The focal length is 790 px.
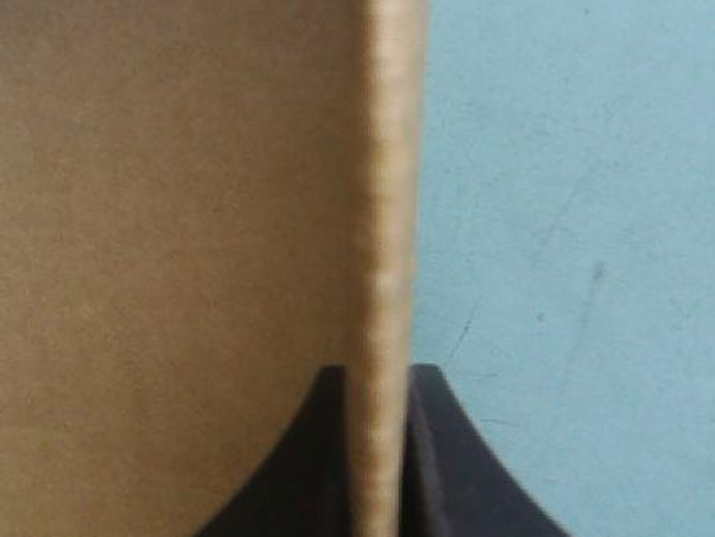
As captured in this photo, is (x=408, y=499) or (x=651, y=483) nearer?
(x=408, y=499)

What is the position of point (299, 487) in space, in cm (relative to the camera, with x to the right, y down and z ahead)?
(-0.6, 2.3, 8.6)

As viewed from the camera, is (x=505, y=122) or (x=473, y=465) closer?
(x=473, y=465)

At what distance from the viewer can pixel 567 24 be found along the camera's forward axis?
0.433m

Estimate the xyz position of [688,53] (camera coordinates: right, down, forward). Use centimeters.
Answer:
(18.2, -11.8, 42.8)

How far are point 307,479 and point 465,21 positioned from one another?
0.388 m

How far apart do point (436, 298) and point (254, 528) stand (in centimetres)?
32.8

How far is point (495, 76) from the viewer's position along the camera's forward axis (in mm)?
428

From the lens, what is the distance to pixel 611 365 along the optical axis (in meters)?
0.395

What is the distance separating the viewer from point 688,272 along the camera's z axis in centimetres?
40.4

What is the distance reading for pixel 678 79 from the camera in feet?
1.396

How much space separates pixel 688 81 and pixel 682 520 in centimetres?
22.5

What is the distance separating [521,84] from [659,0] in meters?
0.094

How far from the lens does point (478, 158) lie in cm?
41.8

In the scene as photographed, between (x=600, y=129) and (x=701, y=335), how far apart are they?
0.117 metres

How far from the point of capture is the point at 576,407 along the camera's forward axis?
0.391m

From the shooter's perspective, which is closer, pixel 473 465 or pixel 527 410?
pixel 473 465

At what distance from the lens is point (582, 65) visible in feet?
1.405

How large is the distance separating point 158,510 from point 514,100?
30.0 centimetres

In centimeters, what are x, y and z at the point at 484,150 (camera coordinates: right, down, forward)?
(6.8, -6.3, 41.9)

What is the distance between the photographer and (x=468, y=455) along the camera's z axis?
0.307ft
